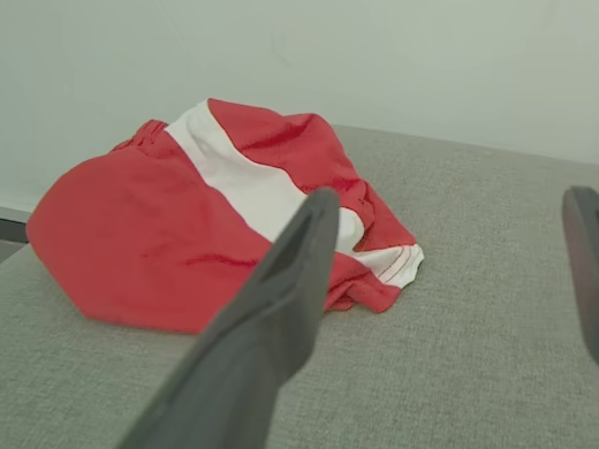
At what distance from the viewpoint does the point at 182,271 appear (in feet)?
1.023

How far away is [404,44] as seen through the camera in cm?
61.8

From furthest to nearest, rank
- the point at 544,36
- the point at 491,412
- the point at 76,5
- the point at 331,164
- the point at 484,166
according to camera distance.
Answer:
the point at 76,5 → the point at 544,36 → the point at 484,166 → the point at 331,164 → the point at 491,412

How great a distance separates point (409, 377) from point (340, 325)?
4.7 centimetres

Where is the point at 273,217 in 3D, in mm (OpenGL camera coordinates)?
(-13, 4, -326)

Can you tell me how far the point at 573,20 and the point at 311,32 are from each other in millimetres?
298

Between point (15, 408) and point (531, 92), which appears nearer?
point (15, 408)

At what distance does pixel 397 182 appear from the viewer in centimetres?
41.3

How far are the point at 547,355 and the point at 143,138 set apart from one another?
27.9cm

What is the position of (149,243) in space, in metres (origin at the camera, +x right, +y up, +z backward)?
(-0.077, -0.010, -0.325)

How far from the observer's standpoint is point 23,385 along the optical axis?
0.288m

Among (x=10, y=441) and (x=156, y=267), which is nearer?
(x=10, y=441)

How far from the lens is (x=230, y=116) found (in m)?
0.356

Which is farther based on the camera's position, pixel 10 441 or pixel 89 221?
pixel 89 221

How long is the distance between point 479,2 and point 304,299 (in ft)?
1.882

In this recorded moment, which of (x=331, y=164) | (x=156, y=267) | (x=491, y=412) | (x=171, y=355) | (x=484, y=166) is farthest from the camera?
(x=484, y=166)

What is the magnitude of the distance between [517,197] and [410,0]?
314 millimetres

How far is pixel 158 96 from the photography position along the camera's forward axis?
0.766 metres

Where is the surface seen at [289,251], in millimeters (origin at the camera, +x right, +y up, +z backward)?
(-1, -4, -94)

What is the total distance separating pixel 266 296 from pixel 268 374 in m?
0.011

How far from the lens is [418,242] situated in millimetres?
340

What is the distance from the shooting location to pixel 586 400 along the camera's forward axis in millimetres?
233

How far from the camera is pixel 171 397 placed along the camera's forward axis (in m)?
0.073
